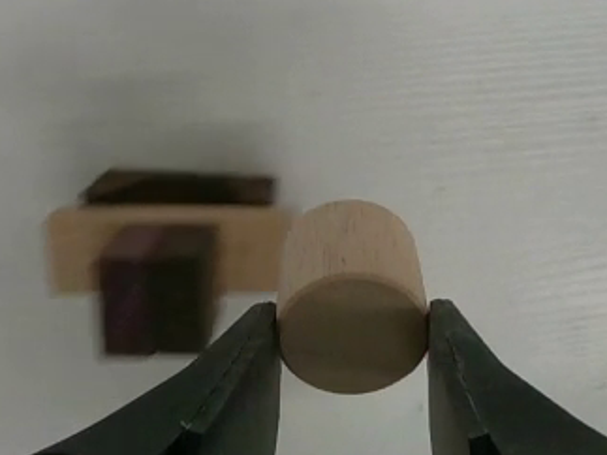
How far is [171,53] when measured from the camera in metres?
0.253

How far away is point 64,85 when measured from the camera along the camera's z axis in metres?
0.257

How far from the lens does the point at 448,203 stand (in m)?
0.267

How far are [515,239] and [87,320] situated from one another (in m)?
0.163

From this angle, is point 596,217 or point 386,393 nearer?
point 596,217

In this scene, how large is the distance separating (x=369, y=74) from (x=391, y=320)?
0.130 meters

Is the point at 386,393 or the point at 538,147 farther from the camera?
the point at 386,393

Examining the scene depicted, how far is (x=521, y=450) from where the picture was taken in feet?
0.242

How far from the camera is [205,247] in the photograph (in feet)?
0.690

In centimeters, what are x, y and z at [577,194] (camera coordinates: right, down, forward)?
(10.1, -1.2, 26.4)

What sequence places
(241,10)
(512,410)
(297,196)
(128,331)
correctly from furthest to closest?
(297,196)
(241,10)
(128,331)
(512,410)

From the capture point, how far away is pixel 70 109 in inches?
10.24

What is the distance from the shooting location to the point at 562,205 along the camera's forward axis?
0.873 feet

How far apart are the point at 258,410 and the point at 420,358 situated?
0.131ft

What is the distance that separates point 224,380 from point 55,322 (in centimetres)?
20.1

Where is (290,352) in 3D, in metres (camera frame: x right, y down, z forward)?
(-0.002, 0.025, 0.148)

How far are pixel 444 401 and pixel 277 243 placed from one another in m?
0.119

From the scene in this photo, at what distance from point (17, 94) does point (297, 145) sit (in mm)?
95

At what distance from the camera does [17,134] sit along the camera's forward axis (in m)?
0.263

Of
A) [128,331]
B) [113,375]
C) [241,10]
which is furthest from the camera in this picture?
[113,375]

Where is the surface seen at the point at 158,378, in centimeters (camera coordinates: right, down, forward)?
(-5.5, 5.8, 29.4)

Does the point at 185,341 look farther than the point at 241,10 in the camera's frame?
No

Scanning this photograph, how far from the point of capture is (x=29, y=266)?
28.0cm
